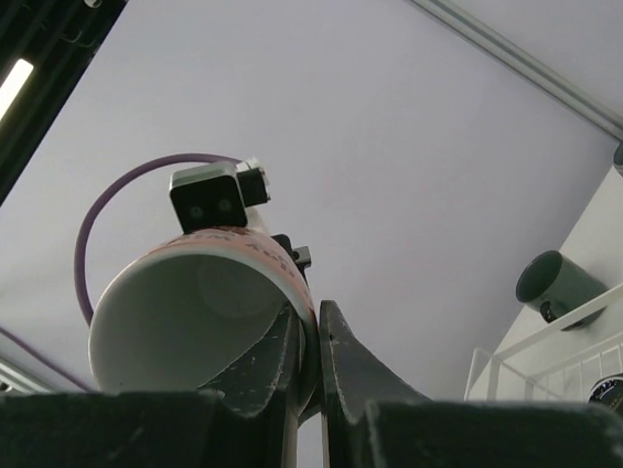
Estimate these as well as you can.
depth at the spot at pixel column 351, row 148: 0.829 m
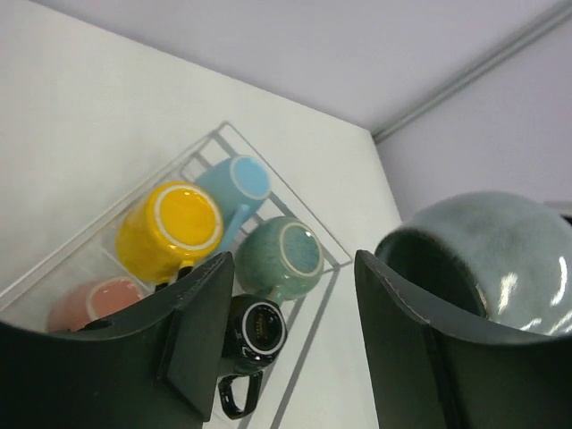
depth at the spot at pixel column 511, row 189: 0.778 m
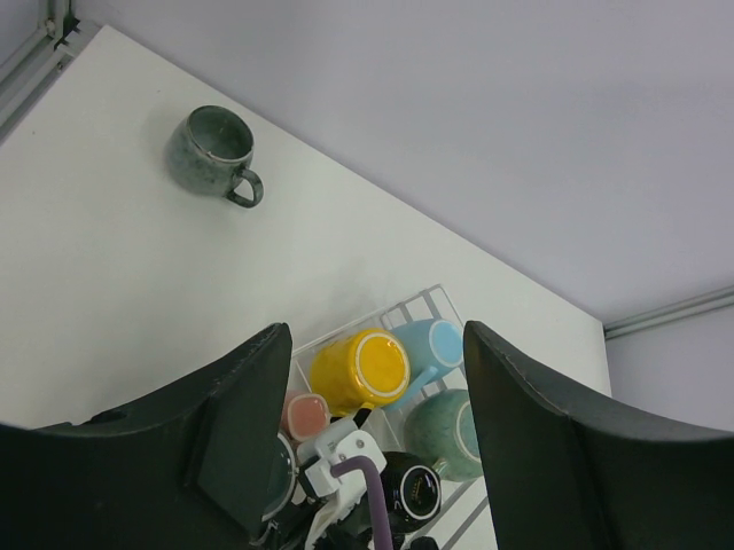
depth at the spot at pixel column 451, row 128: 0.660 m
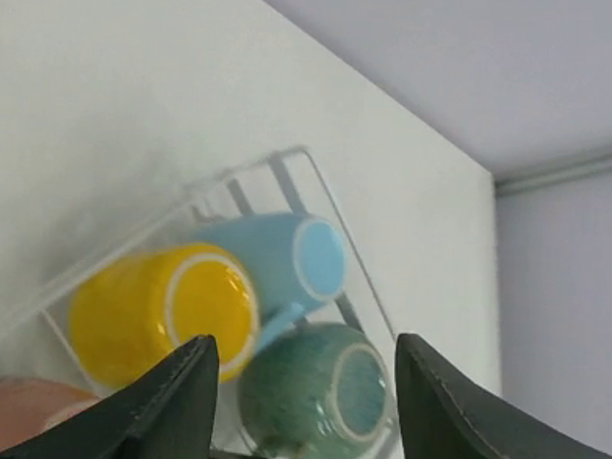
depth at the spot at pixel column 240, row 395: 0.454 m
